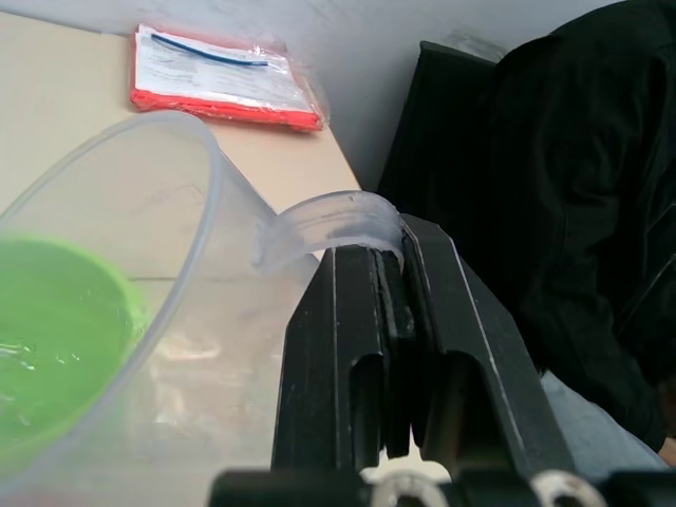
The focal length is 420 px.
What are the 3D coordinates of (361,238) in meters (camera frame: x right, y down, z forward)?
(0.004, -0.002, 0.078)

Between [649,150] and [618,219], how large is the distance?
96 mm

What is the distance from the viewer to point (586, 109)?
560mm

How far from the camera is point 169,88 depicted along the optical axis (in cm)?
45.2

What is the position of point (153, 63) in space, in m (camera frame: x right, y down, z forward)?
(-0.211, -0.213, 0.470)

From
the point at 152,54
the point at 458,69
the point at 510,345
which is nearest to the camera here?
the point at 510,345

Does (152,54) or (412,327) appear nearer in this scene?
(412,327)

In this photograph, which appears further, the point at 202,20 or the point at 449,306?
the point at 202,20

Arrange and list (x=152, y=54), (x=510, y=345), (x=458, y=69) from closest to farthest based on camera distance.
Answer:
(x=510, y=345) < (x=152, y=54) < (x=458, y=69)

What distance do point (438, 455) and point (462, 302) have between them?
0.02m

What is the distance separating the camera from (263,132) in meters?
0.52

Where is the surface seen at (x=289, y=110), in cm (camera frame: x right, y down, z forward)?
(-6.1, -17.5, 52.1)

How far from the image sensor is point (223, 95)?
1.590ft

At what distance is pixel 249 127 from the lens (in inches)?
20.16

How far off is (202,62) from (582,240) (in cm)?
56.1

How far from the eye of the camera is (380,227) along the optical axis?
0.264 feet

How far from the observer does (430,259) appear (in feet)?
0.23

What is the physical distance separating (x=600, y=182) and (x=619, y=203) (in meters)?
0.05

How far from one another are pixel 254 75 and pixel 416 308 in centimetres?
55.1

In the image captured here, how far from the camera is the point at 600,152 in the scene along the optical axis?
54.9 cm

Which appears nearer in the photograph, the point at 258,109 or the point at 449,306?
the point at 449,306

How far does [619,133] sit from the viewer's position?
0.54m

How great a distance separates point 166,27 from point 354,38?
0.995ft
